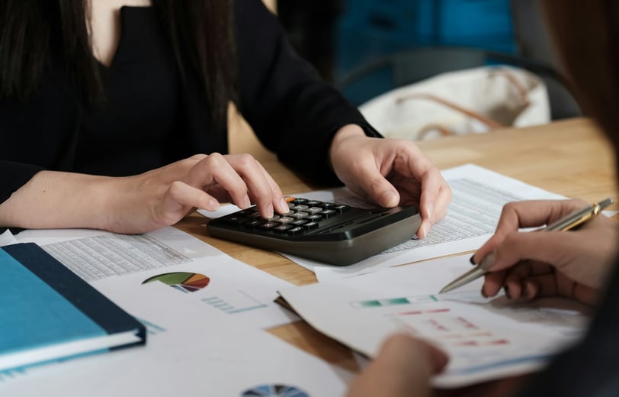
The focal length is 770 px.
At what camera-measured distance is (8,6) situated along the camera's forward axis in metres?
1.05

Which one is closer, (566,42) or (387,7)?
(566,42)

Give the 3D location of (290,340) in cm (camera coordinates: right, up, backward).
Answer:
(-1, -11, -60)

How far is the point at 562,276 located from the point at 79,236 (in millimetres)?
510

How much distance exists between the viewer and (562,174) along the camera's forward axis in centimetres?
113

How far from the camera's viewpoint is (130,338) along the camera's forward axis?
581 millimetres

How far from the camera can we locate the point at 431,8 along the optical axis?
3666mm

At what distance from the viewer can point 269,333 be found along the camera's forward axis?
61cm

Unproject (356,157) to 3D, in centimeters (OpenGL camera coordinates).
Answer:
(6, 5, -101)

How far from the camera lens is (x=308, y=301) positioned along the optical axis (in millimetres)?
646

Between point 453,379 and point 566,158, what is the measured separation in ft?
2.77

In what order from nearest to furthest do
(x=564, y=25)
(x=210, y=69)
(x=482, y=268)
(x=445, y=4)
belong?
(x=564, y=25)
(x=482, y=268)
(x=210, y=69)
(x=445, y=4)

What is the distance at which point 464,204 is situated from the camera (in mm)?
983

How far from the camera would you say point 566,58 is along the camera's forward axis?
36cm

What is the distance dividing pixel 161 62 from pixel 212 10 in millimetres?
115

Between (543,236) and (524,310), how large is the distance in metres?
0.06

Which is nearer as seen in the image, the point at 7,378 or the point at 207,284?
the point at 7,378

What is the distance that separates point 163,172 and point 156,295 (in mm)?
227

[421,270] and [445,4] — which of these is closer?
[421,270]

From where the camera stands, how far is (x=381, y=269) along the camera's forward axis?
75cm

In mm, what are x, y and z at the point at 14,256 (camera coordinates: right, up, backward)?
(-281, -55, -732)

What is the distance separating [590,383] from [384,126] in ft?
5.42

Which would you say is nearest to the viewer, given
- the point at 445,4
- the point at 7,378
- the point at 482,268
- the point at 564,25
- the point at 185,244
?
the point at 564,25
